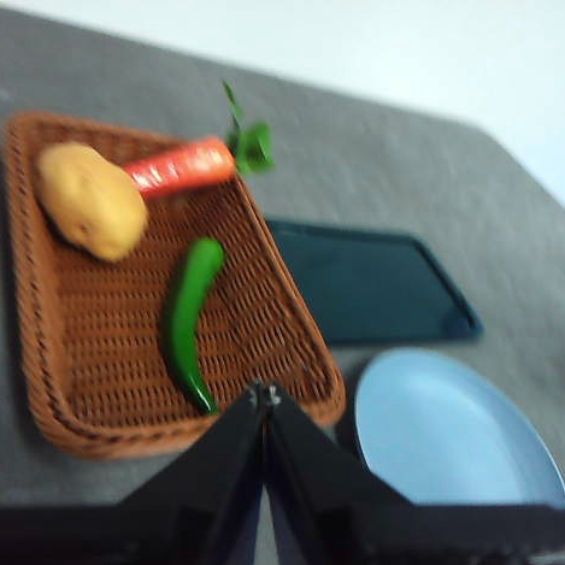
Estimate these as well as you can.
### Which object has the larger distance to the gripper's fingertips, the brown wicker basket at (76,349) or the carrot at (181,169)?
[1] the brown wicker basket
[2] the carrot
[2]

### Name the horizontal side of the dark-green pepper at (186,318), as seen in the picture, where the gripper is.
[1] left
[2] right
[2]

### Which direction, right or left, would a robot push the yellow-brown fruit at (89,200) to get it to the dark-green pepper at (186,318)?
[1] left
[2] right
[2]

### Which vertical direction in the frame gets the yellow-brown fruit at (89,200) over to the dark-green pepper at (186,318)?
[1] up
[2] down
[2]

